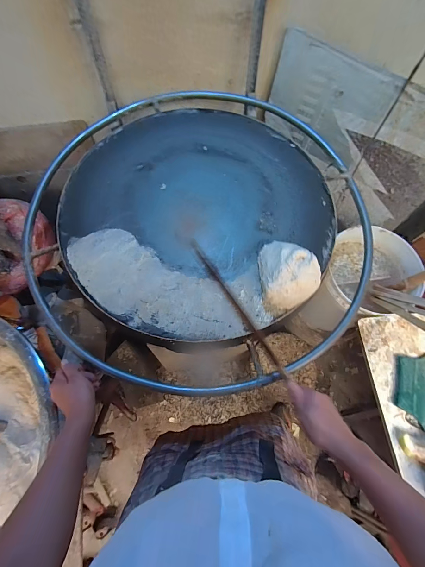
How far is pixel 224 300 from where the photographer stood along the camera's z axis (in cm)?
55.0

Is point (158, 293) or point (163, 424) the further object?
point (163, 424)

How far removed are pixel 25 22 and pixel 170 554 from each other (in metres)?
1.117

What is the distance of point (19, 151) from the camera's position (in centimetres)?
97.1

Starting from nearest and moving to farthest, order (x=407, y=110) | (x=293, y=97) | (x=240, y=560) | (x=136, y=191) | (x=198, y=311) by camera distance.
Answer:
(x=240, y=560)
(x=198, y=311)
(x=136, y=191)
(x=407, y=110)
(x=293, y=97)

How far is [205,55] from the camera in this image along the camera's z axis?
2.704 feet

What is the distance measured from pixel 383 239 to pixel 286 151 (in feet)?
1.431

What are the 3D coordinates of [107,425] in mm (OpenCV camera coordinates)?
(-479, 645, 1231)

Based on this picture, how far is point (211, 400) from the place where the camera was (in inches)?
50.15

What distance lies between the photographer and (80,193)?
0.628m

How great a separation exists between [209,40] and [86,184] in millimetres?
586

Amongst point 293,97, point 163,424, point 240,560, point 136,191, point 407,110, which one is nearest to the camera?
point 240,560

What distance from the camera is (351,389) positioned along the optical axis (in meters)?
1.282

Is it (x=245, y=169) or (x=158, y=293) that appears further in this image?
(x=245, y=169)

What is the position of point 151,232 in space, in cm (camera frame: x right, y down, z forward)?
(-13.7, -11.4, 61.0)

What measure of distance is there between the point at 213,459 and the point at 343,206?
3.104ft

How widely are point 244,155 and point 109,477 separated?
4.428 ft

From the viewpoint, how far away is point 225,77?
88.6 cm

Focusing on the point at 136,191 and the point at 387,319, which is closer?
the point at 136,191

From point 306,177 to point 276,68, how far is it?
470mm

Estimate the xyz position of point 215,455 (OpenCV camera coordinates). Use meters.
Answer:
(0.004, 0.294, 0.464)

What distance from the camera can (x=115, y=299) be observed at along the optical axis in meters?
0.551

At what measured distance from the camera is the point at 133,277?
56.5 cm
